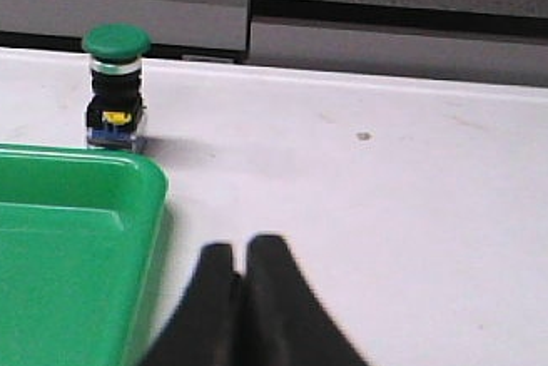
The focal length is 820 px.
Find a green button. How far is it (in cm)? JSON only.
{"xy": [111, 42], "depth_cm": 45.5}
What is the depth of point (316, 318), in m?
0.090
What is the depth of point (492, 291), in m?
0.399
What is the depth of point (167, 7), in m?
0.600
